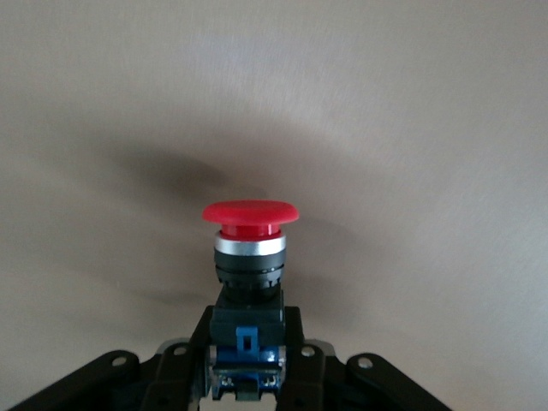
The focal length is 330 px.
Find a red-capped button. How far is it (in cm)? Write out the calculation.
Location: (248, 220)
Opposite edges: (205, 220), (295, 220)
Apparent size = 295 - 205 = 90 px
Physical size ~ 3.7 cm
Distance from the camera = focal length * physical size / apparent size = 330 * 3.7 / 90 = 13.6 cm
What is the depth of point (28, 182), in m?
0.164
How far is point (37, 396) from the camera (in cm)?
9.5
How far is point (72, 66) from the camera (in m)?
0.153
